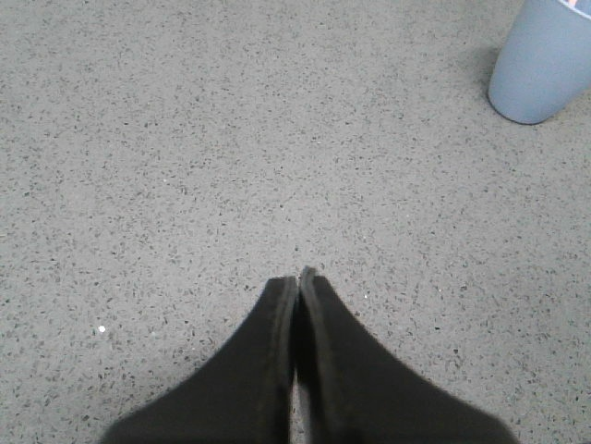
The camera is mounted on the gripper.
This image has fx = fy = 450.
<question>Of the point at <429, 374> and the point at <29, 73>, which is a longer way from the camera?</question>
<answer>the point at <29, 73></answer>
<question>Range to the point at <466, 131>?</question>
<answer>36.3 cm</answer>
<question>Next, the distance between the point at <124, 145> and the point at <466, 131>.</question>
<answer>26.0 cm</answer>
<question>How much depth separates the point at <469, 340> from the point at <124, 145>?</question>
<answer>4.6 cm</answer>
<question>From where this photo was taken, how far away is the point at <78, 67>?</question>
<answer>35.2 cm</answer>
<question>How far does the camera sit from the point at <259, 110>?</question>
<answer>35.0 cm</answer>
